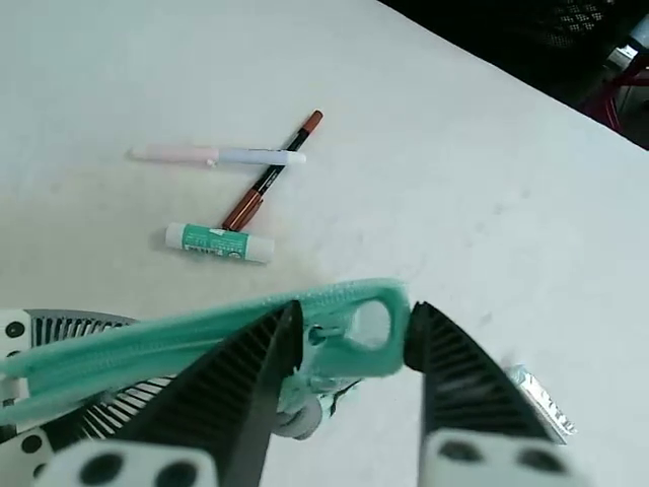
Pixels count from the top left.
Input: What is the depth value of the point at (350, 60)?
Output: 441 mm.
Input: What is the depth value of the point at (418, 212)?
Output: 396 mm.
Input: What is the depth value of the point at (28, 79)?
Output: 395 mm.
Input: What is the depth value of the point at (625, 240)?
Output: 404 mm.
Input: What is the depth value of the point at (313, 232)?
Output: 383 mm.
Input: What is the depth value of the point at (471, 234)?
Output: 391 mm.
